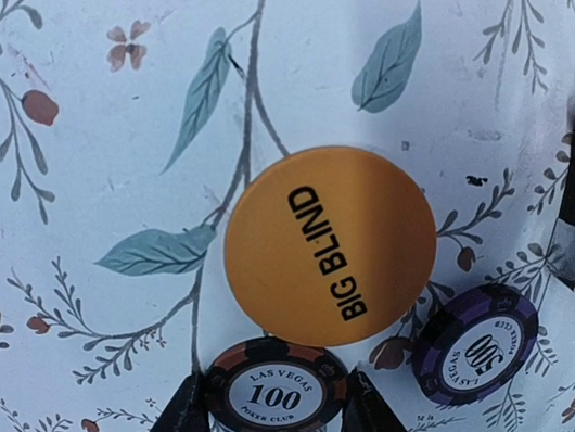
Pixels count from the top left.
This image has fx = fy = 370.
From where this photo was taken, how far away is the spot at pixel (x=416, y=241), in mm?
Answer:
Roughly 81 millimetres.
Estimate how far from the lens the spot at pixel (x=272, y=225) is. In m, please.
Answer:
That's 0.078 metres.
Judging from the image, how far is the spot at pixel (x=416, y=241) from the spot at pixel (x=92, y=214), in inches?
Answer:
It's about 2.9 inches.
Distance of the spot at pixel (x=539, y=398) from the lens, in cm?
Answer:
11.0 centimetres, roughly.
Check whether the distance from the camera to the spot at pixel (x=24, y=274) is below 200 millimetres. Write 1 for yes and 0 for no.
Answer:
1
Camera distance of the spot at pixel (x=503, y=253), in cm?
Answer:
8.7 centimetres from the camera.
